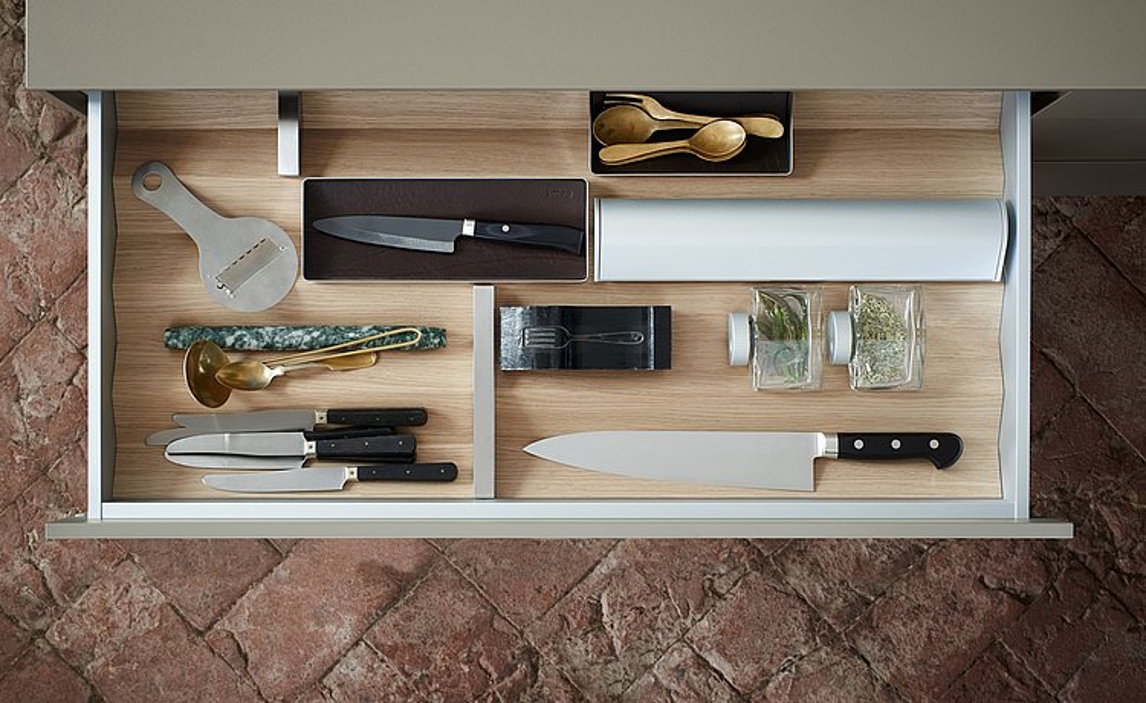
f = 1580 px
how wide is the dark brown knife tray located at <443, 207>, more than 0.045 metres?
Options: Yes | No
Yes
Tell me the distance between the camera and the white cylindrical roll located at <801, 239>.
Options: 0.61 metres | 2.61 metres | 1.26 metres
1.26 metres
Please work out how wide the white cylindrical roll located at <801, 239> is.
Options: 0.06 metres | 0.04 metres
0.06 metres
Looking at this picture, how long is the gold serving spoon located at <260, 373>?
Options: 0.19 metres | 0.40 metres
0.19 metres
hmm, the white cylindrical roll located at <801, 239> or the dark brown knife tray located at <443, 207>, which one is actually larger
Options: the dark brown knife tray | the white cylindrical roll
the white cylindrical roll
